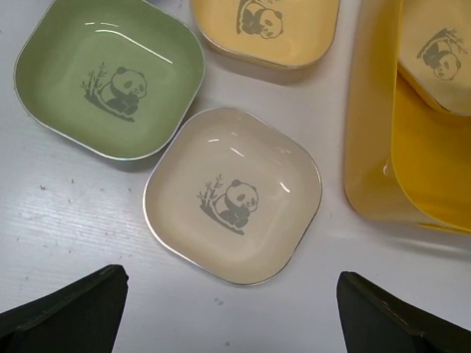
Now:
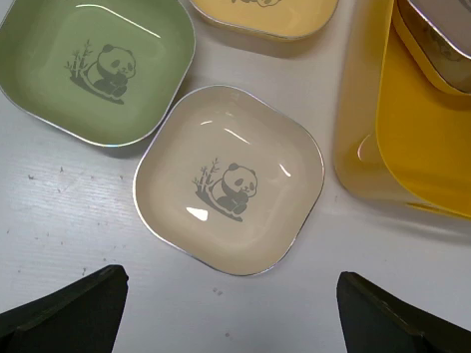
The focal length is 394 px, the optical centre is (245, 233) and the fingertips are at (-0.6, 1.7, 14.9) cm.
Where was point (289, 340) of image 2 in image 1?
[287, 351]
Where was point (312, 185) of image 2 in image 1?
[310, 202]
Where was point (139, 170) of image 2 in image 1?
[148, 183]
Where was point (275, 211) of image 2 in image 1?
[275, 226]
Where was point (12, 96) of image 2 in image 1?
[30, 109]
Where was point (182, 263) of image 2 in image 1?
[186, 273]
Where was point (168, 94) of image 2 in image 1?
[177, 114]
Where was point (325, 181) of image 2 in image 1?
[323, 199]
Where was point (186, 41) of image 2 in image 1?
[195, 66]
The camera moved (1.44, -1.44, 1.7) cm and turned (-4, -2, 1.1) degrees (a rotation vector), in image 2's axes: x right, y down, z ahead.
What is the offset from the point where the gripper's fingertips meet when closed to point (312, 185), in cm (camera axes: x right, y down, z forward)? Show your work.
Same point in image 1: (310, 202)
Lens distortion: small
With the camera's turn undone = (310, 202) rotated by (4, 2, -1.1) degrees = (324, 172)
Shift in y = 172 - 185 = -13 px
Pixels from centre = 172 - 233 = -61 px
Depth = (focal length * move down - pixels from centre * move ahead) / shift = (394 * (-1.44) - (-61) * 1.7) / (-13) = (-567.36 - (-103.7)) / (-13) = -463.66 / (-13) = 35.7 cm
Right of the camera = (x - centre x) * depth / focal length = (312 - 245) * 35.7 / 394 = 6.1 cm
Down from the camera = (y - centre y) * depth / focal length = (185 - 233) * 35.7 / 394 = -4.3 cm
From the fingertips = (right, down, depth) - fingertips = (6.1, -4.3, 35.7) - (-0.6, 1.7, 14.9) = (6.7, -6.0, 20.8) cm
Would the fingertips close on that exact spot? no
